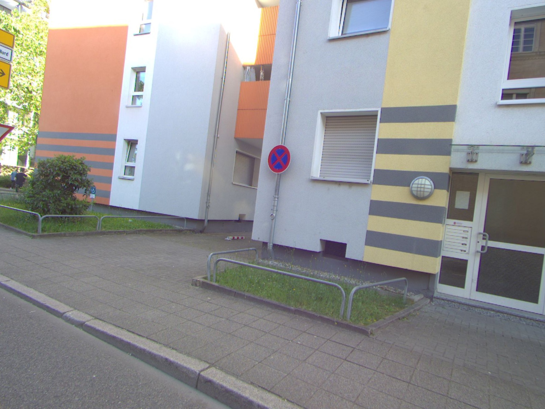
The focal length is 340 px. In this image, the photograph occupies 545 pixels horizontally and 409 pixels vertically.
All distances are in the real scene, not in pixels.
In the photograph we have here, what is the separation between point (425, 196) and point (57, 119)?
1643 cm

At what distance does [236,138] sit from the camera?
13493 millimetres

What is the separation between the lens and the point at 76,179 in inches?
362

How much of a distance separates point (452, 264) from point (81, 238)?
337 inches

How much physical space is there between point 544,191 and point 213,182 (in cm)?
964

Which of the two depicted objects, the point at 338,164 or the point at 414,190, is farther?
the point at 338,164

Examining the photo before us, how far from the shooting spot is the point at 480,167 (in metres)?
5.43

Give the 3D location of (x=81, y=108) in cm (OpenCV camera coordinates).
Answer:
(-833, -400, 1502)

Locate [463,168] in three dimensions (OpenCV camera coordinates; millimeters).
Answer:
(3197, -583, 5541)

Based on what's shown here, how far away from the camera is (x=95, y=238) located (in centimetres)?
894

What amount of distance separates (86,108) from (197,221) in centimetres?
751

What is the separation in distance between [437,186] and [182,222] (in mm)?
9187

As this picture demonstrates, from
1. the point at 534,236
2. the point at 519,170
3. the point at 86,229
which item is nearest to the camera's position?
the point at 519,170

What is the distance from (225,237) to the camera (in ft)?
40.0

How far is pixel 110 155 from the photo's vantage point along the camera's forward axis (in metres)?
14.1

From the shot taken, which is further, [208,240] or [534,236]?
[208,240]

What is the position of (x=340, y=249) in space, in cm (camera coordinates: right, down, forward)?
(140, 88, 683)

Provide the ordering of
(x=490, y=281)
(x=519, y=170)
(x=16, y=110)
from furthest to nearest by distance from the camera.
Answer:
1. (x=16, y=110)
2. (x=490, y=281)
3. (x=519, y=170)

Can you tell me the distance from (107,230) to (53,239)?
1.61 metres

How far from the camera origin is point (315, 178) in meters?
7.03

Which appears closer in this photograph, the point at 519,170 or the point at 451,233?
the point at 519,170

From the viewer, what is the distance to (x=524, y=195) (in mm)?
6678

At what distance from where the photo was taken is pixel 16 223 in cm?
901
